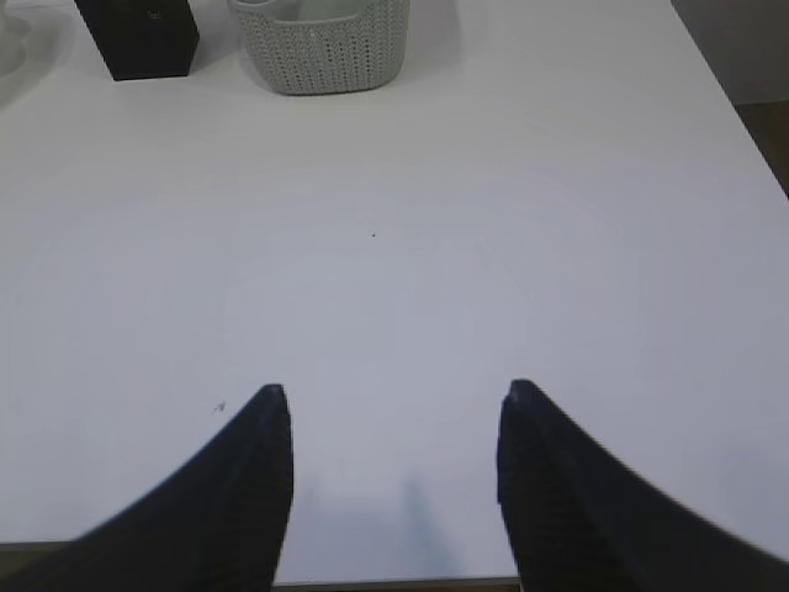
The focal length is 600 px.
How should I move — left/right, up/down — so the gripper aims at the basket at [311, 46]?
left: 2 inches, then up: 1 inch
how far in front of the tool tip is the basket, along the approach
17 inches
